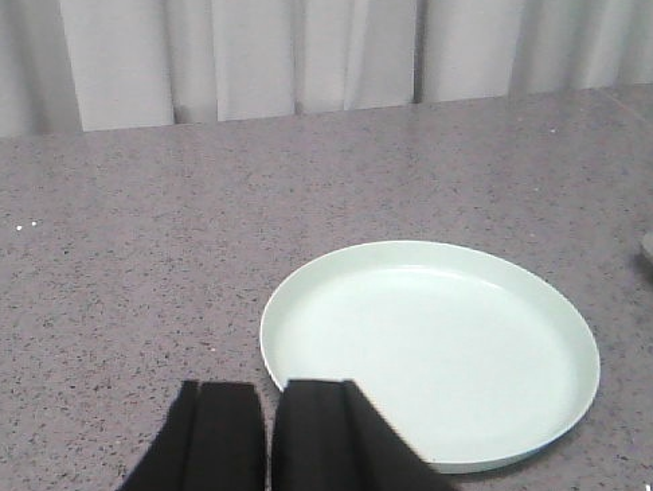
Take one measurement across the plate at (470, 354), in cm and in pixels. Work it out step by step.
True span ≈ 18.2 cm
Edges: (295, 273), (577, 419)
Apparent span = √((577 − 295)² + (419 − 273)²) = 318 px
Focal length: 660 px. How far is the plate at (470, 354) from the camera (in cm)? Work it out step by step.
Distance = focal length × true span / apparent span = 660 × 18.2 / 318 = 37.8 cm
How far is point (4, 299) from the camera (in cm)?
44.9
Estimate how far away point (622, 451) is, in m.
0.326
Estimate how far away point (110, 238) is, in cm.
50.7
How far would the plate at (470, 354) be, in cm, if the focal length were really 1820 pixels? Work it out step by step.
Distance = focal length × true span / apparent span = 1820 × 18.2 / 318 = 104.2 cm
